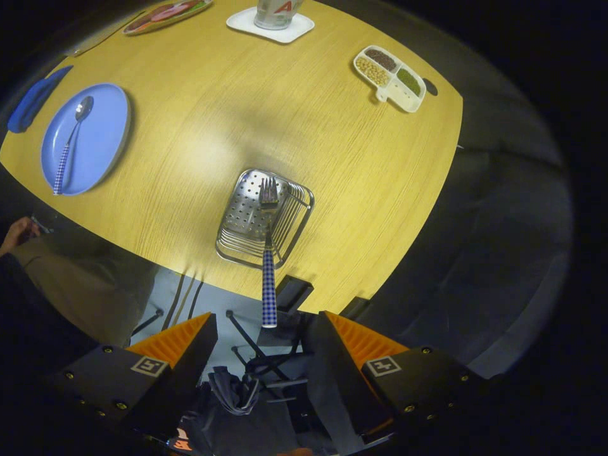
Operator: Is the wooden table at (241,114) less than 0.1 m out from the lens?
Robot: No.
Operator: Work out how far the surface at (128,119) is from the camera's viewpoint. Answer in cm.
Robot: 15.4
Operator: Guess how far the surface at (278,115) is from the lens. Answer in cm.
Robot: 23.7
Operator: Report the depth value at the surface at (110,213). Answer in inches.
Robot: 7.8
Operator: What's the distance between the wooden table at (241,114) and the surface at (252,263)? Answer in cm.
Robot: 24.4
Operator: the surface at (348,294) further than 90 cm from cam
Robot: No.
